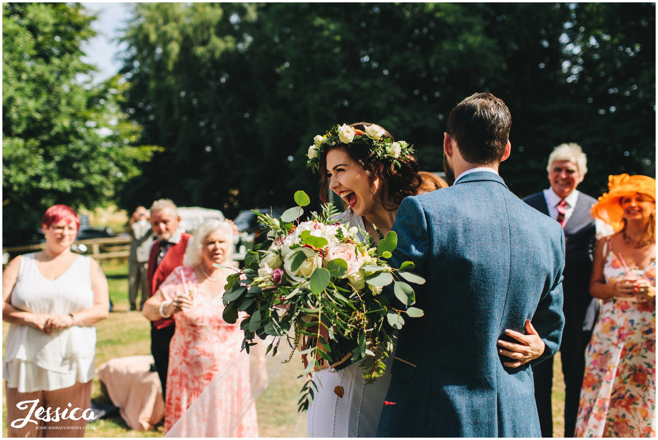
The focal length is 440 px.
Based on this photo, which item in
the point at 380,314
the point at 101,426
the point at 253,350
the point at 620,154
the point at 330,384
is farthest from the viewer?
the point at 620,154

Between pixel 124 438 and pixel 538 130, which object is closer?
pixel 124 438

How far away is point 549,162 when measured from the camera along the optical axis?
427cm

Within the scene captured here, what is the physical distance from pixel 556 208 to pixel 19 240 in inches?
882

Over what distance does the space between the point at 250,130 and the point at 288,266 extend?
2098 centimetres

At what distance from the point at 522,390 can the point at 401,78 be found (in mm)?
16388

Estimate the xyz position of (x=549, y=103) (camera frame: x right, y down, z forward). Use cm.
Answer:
(784, -415, 1558)

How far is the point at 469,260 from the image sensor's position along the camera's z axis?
5.03 feet

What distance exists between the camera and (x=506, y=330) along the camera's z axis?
167cm

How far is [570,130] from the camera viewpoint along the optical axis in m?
14.6

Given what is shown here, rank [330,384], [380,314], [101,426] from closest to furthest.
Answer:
[380,314] < [330,384] < [101,426]

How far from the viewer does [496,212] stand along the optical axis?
5.25 feet

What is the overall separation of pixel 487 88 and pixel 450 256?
16379 millimetres

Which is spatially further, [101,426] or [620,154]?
[620,154]

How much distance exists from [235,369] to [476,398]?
167 centimetres

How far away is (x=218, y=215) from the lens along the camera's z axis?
18.3 m

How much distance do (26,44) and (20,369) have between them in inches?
556

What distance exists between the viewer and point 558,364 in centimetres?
614

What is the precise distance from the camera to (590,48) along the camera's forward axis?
15891 millimetres

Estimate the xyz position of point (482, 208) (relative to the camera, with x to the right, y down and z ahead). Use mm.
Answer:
(555, -42, 1587)

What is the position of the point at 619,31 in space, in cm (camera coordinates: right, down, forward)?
(963, -627, 1452)

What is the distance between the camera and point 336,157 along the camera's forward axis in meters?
2.44
